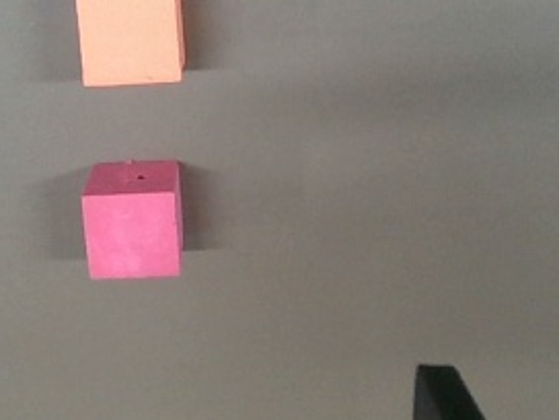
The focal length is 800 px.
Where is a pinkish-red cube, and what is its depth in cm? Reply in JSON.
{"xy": [134, 196], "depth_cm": 50.9}
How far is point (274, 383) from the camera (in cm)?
61.4
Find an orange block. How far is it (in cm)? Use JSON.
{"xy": [130, 17], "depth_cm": 47.4}
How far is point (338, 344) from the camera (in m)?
0.606
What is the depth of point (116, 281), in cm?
58.8
